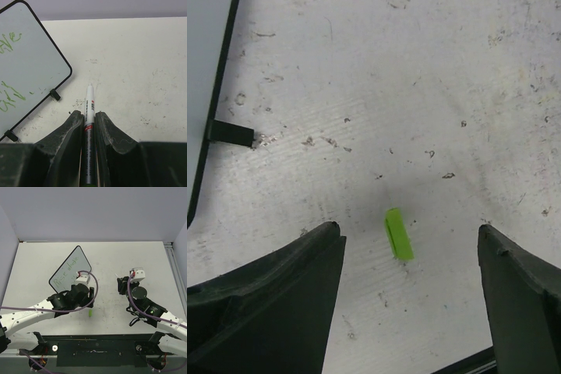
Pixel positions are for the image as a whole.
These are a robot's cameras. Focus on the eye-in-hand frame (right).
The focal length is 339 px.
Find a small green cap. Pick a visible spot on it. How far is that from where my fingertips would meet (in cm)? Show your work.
Where the fingertips would meet: pixel (408, 229), depth ≈ 14.9 cm
Small green cap: pixel (398, 234), depth ≈ 26.4 cm
Forward = object depth - fingertip depth = 26.4 - 14.9 = 11.5 cm
Right of the fingertips ≈ -1.1 cm
Down from the fingertips ≈ 1.7 cm
Distance = sqrt(forward^2 + right^2 + down^2) = sqrt(11.5^2 + (-1.1)^2 + 1.7^2) = 11.7 cm
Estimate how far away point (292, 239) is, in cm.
25.6
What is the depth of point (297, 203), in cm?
25.5
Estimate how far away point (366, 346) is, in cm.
27.4
